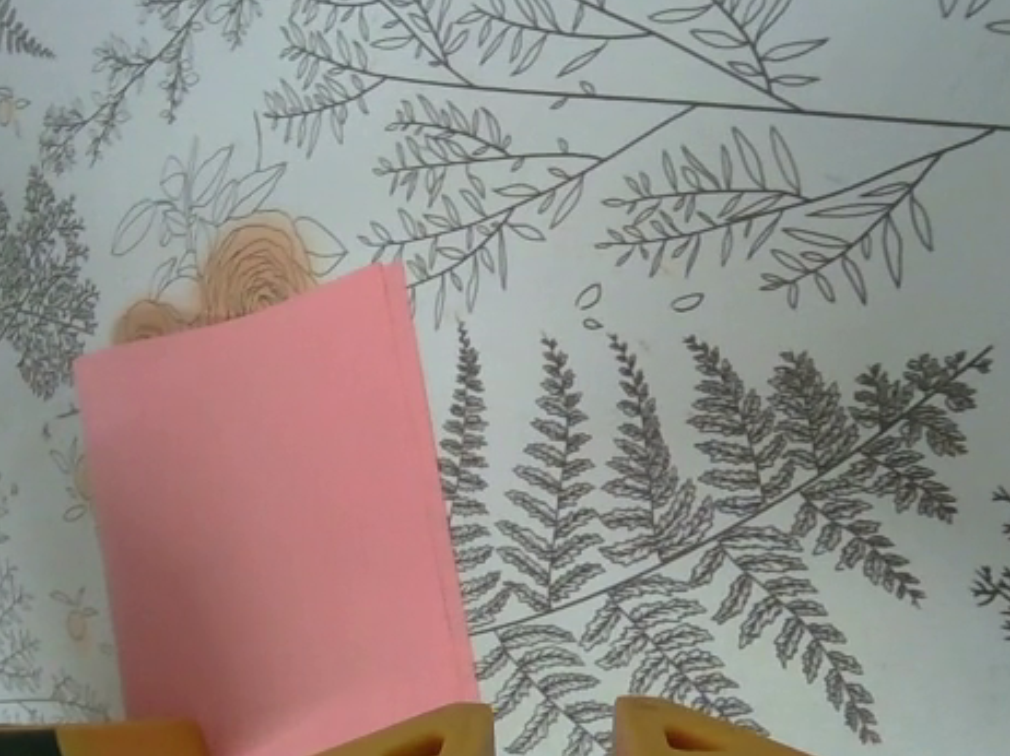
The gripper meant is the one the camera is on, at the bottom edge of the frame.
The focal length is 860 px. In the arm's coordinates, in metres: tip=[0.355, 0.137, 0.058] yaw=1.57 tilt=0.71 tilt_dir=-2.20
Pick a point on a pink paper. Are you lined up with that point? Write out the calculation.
Pink paper: pixel (287, 606)
Spot straight below the gripper: (718, 642)
Error right in the picture ≈ -0.097 m
Error up in the picture ≈ -0.008 m (measured in the arm's xy plane; from this camera angle, the point appears above the landing spot)
Picture right, in the arm's axes = (cos(yaw), sin(yaw)) = (cos(1.57), sin(1.57)) = (0.001, 1.000)
Picture up, in the arm's axes = (-sin(yaw), cos(yaw)) = (-1.000, 0.001)
Move = error right × picture right + error up × picture up = -0.097 × (0.001, 1.000) + (-0.008) × (-1.000, 0.001) = (0.008, -0.097) m
Target = tip + move = (0.355, 0.137) + (0.008, -0.097) = (0.363, 0.040) m
Length of the move = √(0.008² + (-0.097)²) = 0.097 m
Lined up (within 0.02 m)? 0.097 ≥ 0.02, so no
